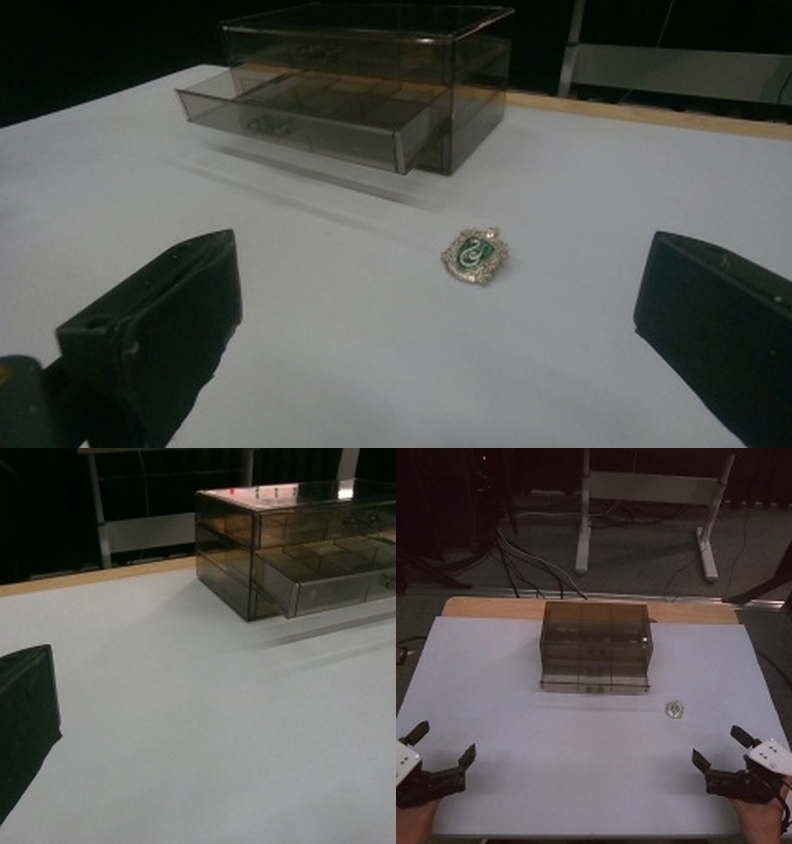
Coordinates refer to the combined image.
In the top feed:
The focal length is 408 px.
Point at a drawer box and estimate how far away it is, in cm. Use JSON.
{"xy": [374, 75], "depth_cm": 31.2}
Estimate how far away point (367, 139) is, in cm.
26.2
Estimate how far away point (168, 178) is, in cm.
35.3
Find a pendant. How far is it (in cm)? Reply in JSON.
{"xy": [475, 254], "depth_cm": 23.4}
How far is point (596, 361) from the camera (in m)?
0.185
